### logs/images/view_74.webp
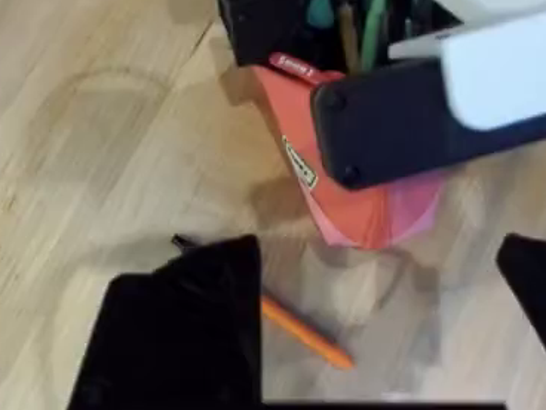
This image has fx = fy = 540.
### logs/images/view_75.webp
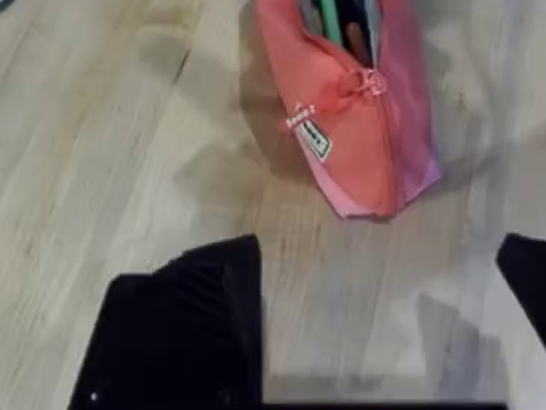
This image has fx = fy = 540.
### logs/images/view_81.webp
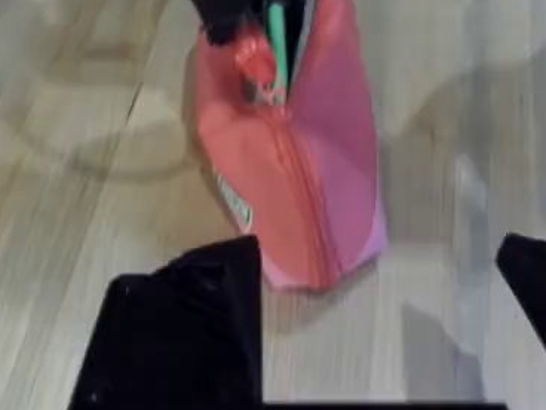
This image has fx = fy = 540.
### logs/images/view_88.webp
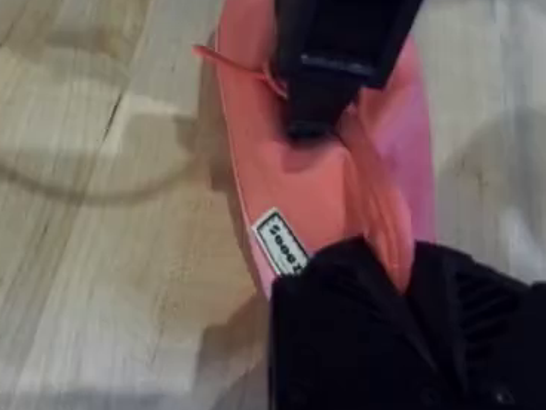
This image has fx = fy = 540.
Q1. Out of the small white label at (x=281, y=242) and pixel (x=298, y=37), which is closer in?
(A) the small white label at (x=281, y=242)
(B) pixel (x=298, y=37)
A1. (B)

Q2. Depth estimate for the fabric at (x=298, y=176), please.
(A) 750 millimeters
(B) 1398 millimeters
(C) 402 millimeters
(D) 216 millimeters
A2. (D)

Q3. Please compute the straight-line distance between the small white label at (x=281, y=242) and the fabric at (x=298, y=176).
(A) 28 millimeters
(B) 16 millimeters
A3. (A)

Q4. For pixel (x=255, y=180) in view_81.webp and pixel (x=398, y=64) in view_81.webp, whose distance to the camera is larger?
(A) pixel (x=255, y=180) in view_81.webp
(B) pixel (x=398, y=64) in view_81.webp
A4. (B)

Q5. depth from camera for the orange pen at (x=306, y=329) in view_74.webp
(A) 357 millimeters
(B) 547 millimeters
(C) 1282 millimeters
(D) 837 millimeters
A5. (A)

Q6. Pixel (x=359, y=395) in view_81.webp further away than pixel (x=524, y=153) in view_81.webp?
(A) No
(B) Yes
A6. (A)

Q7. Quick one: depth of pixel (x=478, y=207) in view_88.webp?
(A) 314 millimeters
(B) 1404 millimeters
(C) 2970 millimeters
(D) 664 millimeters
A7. (A)

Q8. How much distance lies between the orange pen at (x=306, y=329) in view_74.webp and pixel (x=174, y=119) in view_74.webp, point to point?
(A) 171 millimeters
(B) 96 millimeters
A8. (A)

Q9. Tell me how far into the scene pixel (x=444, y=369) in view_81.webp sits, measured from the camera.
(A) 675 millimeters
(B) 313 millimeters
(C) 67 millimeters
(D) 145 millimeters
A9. (B)

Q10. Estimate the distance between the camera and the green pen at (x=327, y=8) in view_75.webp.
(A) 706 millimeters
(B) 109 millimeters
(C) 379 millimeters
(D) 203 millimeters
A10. (C)

